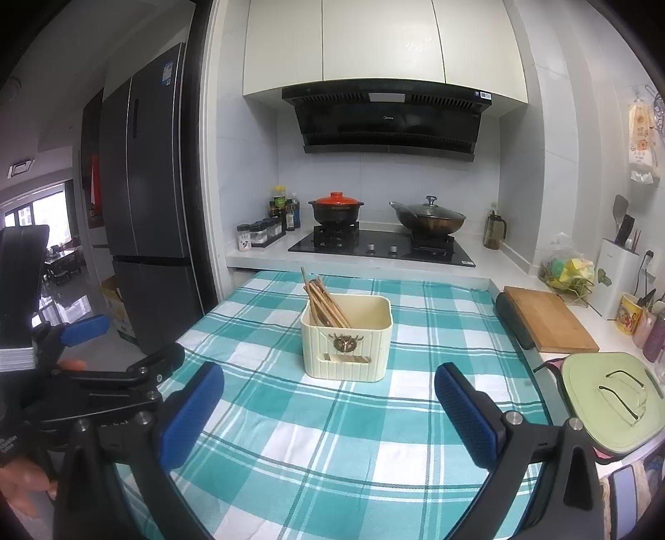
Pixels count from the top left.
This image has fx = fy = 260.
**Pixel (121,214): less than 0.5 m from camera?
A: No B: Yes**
A

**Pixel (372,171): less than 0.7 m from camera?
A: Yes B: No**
B

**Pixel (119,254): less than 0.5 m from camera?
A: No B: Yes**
A

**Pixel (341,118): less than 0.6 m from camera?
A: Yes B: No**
B

